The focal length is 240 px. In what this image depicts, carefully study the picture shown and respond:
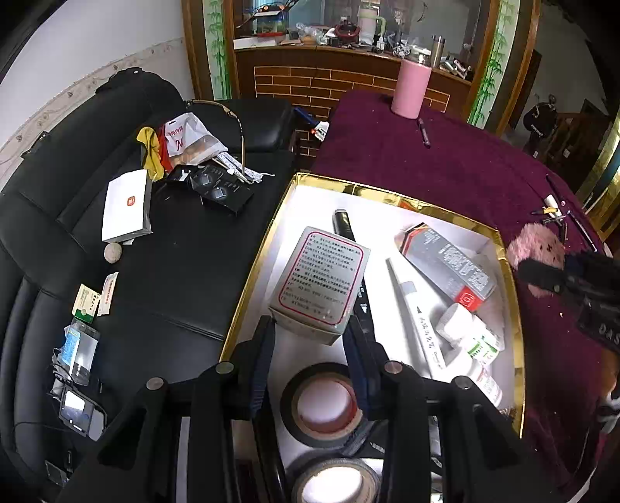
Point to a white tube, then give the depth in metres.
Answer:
(419, 313), 0.165 metres

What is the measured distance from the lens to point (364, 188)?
20.8 centimetres

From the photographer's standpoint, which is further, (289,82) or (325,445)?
(289,82)

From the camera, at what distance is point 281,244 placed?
7.65 inches

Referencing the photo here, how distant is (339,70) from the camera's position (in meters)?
0.820

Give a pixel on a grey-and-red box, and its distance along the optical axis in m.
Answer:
(450, 267), 0.171 m

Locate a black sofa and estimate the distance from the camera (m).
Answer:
(174, 290), 0.551 m

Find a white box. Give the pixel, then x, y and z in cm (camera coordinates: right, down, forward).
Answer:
(126,207), at (-57.0, -16.5, 57.0)

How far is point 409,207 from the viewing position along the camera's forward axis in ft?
0.685

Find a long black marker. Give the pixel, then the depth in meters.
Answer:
(345, 224), 0.215 meters

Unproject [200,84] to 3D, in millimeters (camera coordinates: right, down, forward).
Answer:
(-629, -1019, 995)

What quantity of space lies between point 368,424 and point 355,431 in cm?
1.0

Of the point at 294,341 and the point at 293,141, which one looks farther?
the point at 293,141

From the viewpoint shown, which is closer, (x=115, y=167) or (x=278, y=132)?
(x=115, y=167)

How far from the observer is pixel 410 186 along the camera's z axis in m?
0.289

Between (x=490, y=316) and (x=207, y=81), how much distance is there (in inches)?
63.58

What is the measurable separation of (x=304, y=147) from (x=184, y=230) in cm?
83.1

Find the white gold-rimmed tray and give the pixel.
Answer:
(388, 192)

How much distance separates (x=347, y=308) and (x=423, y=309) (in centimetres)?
10.0

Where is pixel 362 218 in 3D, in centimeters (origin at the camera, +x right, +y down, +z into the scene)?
(5.2, -4.1, 22.7)

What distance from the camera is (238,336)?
0.443 ft

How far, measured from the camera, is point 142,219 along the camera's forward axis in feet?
1.890

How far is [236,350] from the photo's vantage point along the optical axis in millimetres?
90
